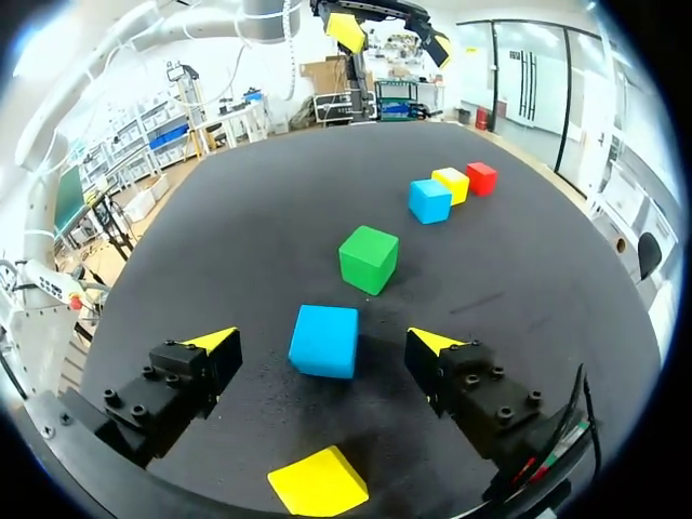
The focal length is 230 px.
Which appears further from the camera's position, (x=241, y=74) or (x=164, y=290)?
(x=241, y=74)

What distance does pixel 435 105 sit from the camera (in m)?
3.443

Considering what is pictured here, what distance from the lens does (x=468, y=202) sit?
21.8cm

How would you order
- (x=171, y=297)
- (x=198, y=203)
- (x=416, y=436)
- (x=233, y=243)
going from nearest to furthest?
1. (x=416, y=436)
2. (x=171, y=297)
3. (x=233, y=243)
4. (x=198, y=203)

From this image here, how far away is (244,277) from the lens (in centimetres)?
17.6

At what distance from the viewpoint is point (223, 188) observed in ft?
1.013

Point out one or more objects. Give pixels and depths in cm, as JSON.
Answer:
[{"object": "red cube", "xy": [481, 178], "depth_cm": 21.2}, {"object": "yellow cube", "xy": [451, 184], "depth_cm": 20.0}, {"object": "green cube", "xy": [368, 258], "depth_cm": 13.7}]

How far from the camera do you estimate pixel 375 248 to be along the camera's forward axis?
0.143 metres

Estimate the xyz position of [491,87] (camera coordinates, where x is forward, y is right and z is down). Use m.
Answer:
(2.575, 2.965, -3.042)

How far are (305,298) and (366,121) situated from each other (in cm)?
257.7

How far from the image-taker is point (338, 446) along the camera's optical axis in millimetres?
85

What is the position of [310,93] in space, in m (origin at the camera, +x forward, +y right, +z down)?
(3.178, -0.338, -2.666)

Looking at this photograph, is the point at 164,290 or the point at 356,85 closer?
the point at 164,290

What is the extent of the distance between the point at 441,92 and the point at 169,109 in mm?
5123

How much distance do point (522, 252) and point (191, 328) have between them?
29.1 cm

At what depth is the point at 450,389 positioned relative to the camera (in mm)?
57

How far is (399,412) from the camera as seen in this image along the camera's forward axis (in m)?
0.094

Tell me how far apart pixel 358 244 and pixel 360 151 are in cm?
25.3
